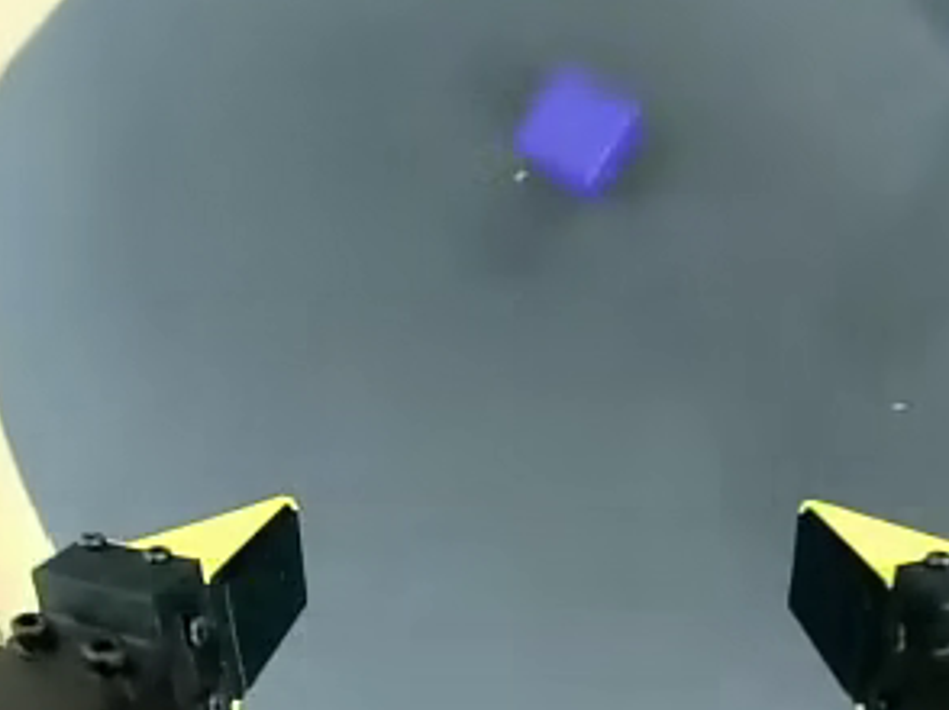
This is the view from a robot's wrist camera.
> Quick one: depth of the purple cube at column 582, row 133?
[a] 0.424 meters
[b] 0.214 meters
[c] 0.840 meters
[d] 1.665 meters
[b] 0.214 meters
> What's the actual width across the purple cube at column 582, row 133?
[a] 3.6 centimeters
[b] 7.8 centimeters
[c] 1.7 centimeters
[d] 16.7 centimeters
[a] 3.6 centimeters
